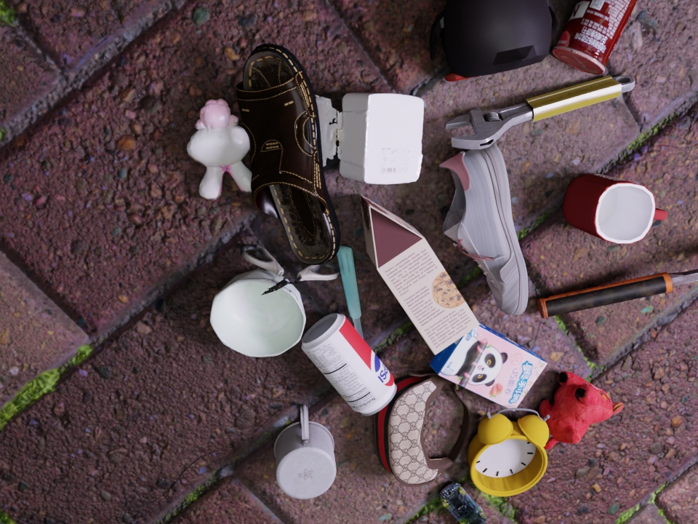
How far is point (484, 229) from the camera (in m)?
0.823
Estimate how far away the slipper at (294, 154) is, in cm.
77.8
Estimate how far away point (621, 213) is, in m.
0.854
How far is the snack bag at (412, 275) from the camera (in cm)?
85.8
